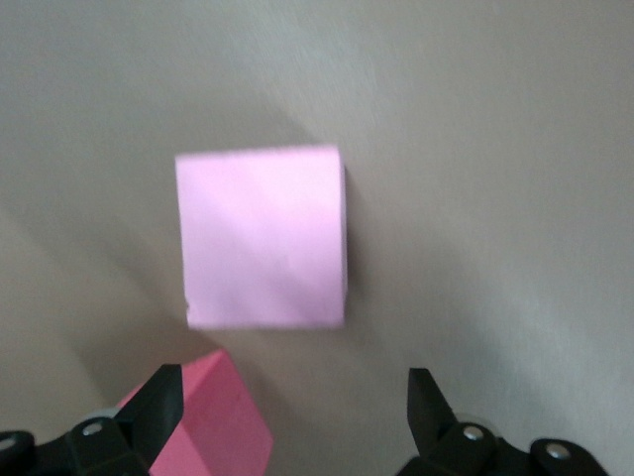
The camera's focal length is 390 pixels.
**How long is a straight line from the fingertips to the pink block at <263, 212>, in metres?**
roughly 0.078 m

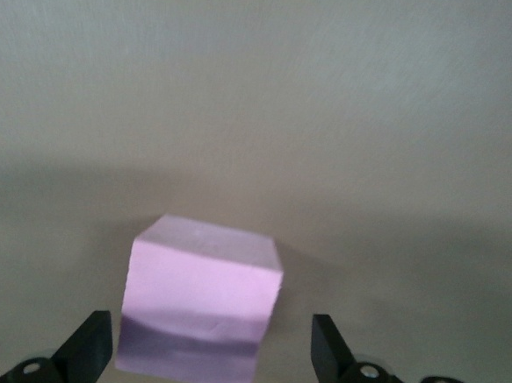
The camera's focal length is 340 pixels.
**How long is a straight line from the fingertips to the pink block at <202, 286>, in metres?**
roughly 0.036 m

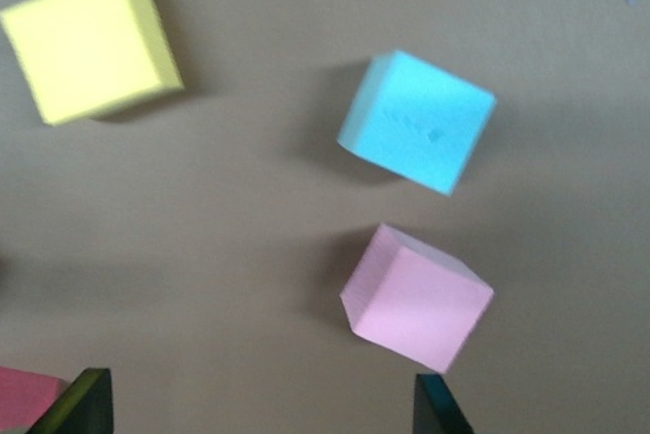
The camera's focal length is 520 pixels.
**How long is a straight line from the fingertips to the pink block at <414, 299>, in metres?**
roughly 0.158 m

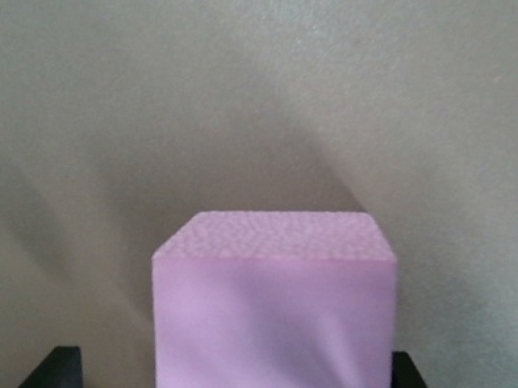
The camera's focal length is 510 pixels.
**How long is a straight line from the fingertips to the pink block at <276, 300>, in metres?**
roughly 0.054 m

